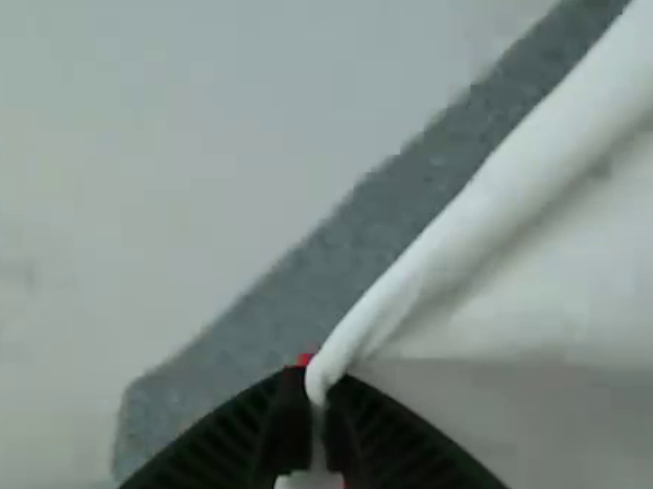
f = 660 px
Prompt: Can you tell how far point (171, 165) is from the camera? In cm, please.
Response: 54.6 centimetres

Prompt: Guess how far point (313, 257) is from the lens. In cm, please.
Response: 56.3 centimetres

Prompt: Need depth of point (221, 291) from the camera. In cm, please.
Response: 63.4 centimetres

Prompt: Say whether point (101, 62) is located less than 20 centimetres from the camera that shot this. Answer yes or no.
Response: No

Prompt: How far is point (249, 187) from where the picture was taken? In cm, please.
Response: 57.1 centimetres

